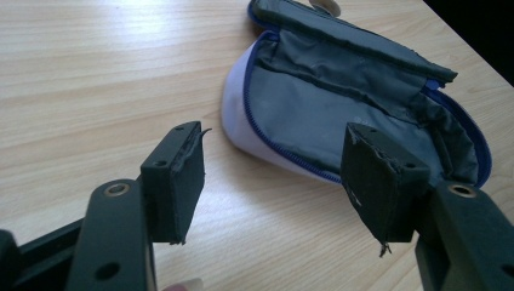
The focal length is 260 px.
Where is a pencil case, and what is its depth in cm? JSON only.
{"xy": [321, 75], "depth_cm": 25.4}
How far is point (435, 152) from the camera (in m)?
0.26
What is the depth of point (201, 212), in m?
0.17
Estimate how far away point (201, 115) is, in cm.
20.3
